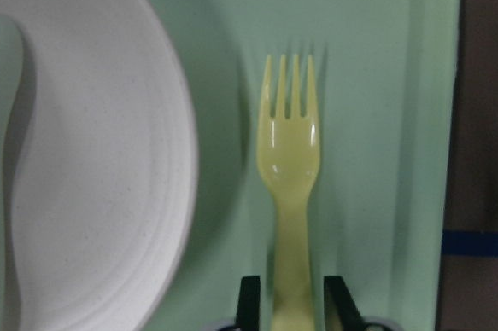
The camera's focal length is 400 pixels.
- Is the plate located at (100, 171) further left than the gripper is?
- Yep
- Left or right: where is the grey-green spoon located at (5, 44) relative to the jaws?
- Left
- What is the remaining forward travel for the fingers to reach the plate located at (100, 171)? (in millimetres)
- About 15 mm
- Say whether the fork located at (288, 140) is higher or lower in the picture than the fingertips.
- Higher
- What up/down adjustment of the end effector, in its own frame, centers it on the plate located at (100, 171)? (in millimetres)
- Up 51 mm
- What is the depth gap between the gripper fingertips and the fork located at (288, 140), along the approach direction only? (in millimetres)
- About 11 mm
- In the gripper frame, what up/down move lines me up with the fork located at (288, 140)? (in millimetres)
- Up 65 mm
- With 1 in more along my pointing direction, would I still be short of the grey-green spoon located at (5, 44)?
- Nope
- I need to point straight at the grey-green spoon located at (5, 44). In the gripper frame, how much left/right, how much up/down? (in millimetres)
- Left 119 mm, up 105 mm
